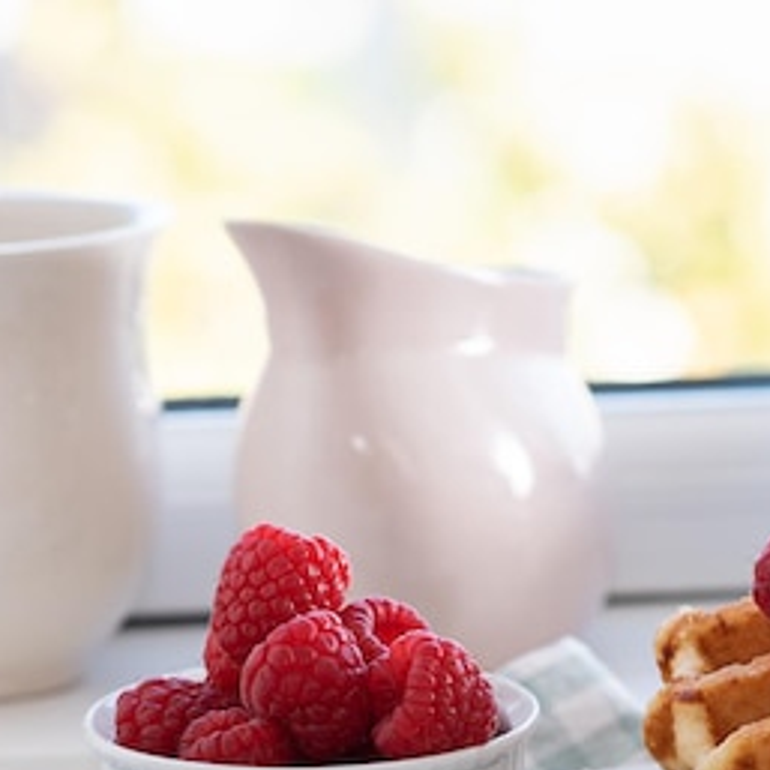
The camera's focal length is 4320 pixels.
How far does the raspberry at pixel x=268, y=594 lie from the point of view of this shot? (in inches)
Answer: 32.2
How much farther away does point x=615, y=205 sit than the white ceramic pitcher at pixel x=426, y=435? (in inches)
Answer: 6.3
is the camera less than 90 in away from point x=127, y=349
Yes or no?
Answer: Yes.
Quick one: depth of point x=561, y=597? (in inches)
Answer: 40.3
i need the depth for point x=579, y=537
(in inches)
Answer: 40.3
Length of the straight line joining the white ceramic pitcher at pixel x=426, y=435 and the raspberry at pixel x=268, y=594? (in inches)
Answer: 6.8
